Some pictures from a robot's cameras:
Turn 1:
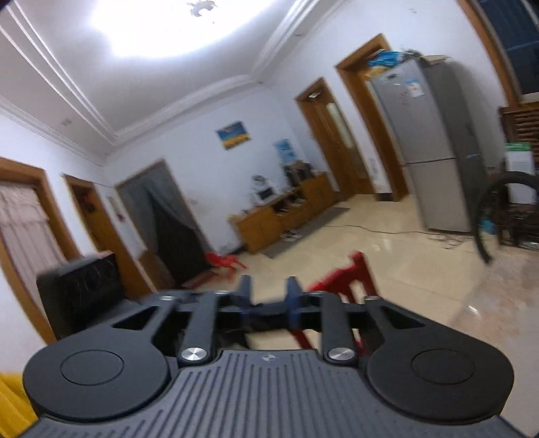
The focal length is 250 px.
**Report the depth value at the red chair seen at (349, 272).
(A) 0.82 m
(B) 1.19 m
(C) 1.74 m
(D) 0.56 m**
(A)

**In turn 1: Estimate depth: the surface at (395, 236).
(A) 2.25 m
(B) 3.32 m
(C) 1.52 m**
(A)

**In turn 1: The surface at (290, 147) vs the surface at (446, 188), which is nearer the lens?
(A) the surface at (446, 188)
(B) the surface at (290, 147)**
(A)

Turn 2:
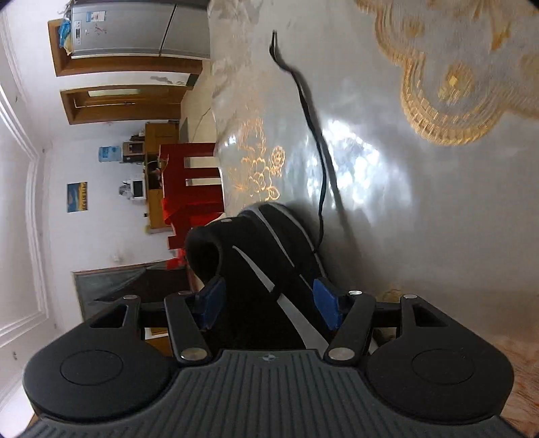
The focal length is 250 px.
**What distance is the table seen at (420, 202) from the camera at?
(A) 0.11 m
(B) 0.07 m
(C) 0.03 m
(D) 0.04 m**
(A)

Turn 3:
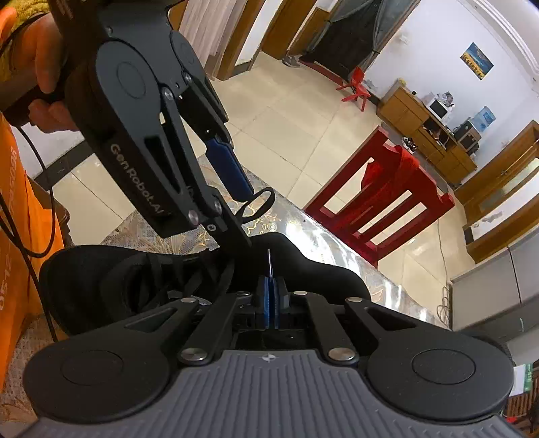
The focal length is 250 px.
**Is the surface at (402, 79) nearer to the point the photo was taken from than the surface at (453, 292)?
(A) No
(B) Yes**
(A)

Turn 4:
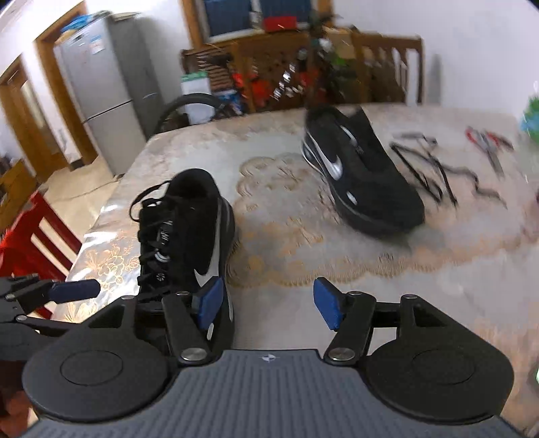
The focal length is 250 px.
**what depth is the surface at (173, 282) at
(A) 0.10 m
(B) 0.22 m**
(B)

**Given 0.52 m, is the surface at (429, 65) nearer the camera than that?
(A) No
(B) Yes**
(A)

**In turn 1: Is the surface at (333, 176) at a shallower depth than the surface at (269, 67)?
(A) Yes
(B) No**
(B)

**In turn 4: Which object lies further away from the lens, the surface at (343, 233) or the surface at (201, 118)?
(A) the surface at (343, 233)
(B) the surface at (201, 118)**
(B)

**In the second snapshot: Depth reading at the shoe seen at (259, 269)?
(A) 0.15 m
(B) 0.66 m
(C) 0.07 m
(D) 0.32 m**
(A)

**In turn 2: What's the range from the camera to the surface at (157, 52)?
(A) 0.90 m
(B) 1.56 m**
(B)

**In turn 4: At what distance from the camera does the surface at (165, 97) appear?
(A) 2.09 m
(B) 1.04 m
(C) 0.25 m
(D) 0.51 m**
(A)

